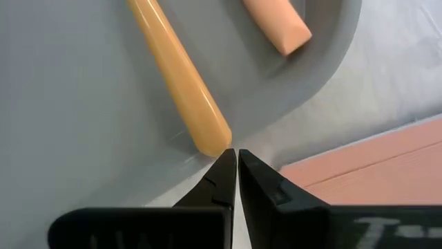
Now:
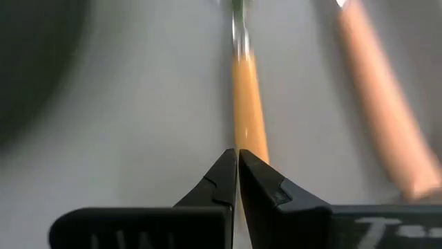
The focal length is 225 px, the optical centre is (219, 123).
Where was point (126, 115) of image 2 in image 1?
[28, 76]
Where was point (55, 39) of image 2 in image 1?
out of view
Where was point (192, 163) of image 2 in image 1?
[100, 102]
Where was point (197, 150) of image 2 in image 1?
[101, 89]
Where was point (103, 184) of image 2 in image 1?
[33, 141]
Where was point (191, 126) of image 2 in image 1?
[89, 68]
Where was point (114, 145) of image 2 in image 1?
[29, 105]
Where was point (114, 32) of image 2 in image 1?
out of view
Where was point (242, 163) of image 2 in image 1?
on the gripper
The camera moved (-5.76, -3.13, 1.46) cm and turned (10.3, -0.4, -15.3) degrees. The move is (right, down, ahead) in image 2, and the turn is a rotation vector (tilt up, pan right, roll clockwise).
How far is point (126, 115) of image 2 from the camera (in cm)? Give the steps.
Match in image 1: (28, 76)
Lens distortion: small
With the camera's turn undone = (28, 76) rotated by (-10.3, 0.4, 15.3) degrees = (51, 71)
Disparity in x = 51 - 126 = -75 px
Pixels from centre = 51 - 219 = -168 px
Depth = (focal length * move right - pixels from centre * move ahead) / disparity = (225 * (-5.76) - (-168) * 1.46) / (-75) = (-1296 - (-245.28)) / (-75) = -1050.72 / (-75) = 14.0 cm
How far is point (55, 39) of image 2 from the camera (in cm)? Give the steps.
Match in image 1: out of view, so can't triangulate
Depth by eye ≈ 13.9 cm
